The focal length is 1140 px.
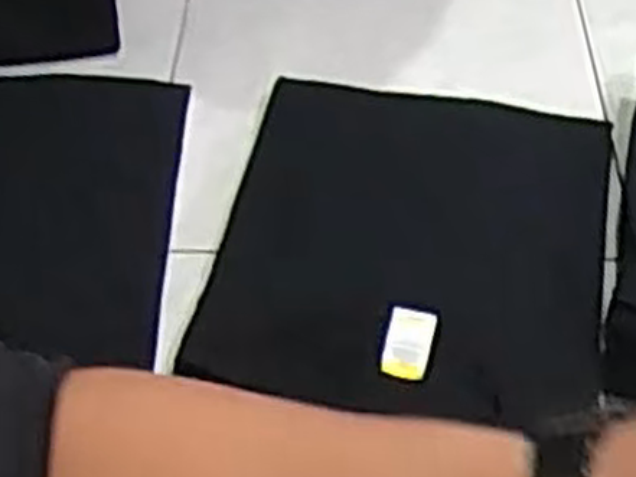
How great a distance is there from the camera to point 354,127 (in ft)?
3.385

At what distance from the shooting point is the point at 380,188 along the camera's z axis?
1001mm

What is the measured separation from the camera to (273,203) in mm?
1018

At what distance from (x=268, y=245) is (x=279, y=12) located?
41.2cm

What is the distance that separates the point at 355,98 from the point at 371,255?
0.173 m

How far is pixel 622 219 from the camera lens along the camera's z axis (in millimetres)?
1011

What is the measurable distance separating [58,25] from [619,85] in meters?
0.618

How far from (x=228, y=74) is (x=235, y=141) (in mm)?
190

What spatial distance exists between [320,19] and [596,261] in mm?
517

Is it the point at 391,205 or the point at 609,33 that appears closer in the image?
the point at 391,205

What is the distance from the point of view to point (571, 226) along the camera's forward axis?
915 mm

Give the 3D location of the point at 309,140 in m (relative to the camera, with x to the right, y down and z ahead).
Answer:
(-0.008, -0.089, 1.032)

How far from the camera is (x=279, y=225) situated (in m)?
1.005

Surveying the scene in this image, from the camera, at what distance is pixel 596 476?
1.004 ft

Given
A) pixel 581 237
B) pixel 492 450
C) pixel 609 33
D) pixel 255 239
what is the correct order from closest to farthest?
pixel 492 450 → pixel 581 237 → pixel 255 239 → pixel 609 33

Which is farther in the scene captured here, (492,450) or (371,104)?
(371,104)

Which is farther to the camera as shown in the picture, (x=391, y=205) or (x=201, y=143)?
(x=201, y=143)

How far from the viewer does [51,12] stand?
1.294 m

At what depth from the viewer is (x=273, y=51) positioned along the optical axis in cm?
126.9

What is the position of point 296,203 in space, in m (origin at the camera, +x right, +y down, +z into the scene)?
(-0.019, -0.031, 1.012)

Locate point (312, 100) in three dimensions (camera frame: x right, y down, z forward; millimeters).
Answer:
(-5, -129, 1056)

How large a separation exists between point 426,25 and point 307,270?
40.6 centimetres

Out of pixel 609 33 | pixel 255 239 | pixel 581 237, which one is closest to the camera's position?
pixel 581 237
